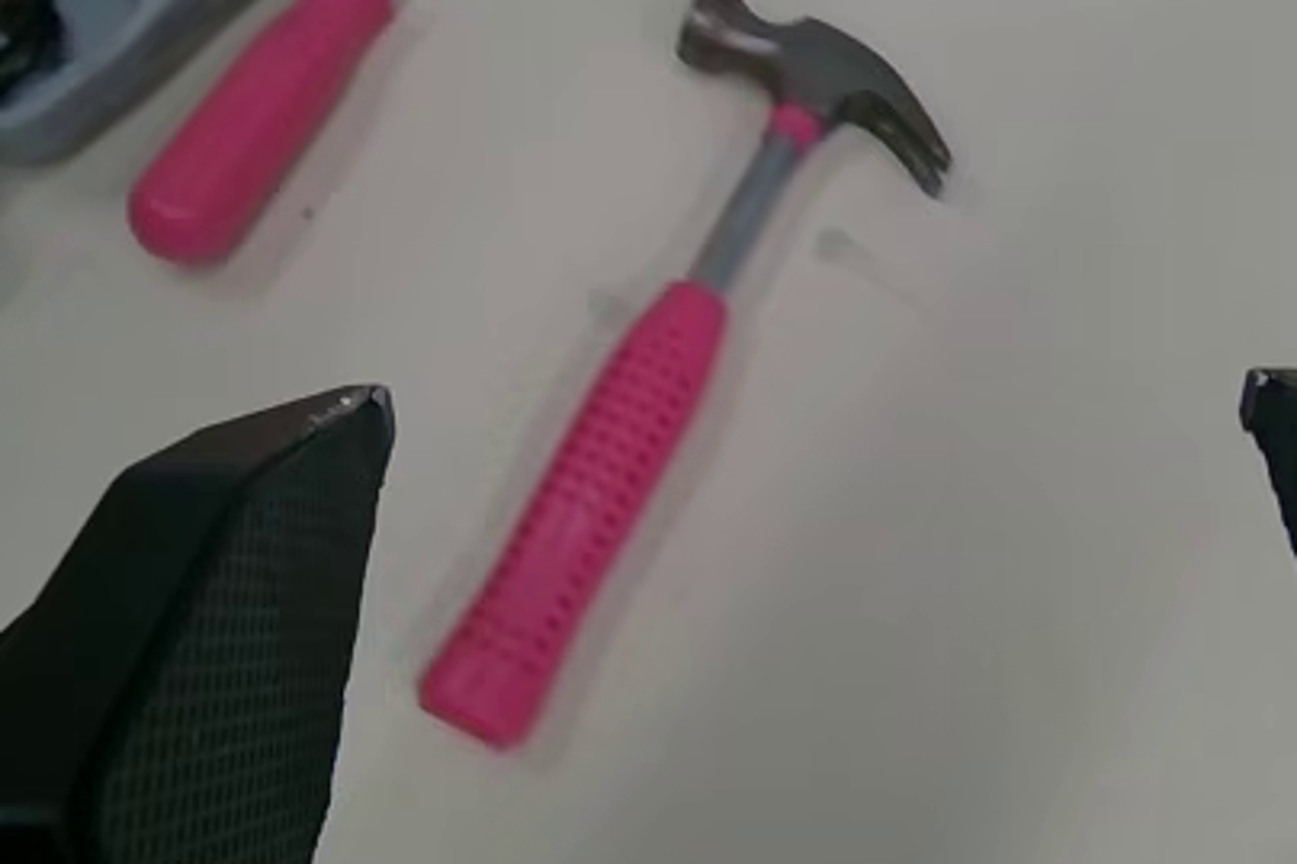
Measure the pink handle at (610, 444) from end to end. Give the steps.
Physical size ≈ 10.3 cm
Opposite edges: (464, 726), (695, 282)
Apparent size = √((695 - 464)² + (726 - 282)²) = 500 px
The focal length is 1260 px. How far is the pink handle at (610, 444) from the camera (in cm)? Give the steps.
Depth = focal length × physical size / apparent size = 1260 × 10.3 / 500 = 26.0 cm
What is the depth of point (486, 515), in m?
0.268
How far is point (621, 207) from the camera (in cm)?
30.6
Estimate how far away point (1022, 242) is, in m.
0.308
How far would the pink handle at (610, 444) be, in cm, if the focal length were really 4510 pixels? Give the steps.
Depth = focal length × physical size / apparent size = 4510 × 10.3 / 500 = 92.9 cm
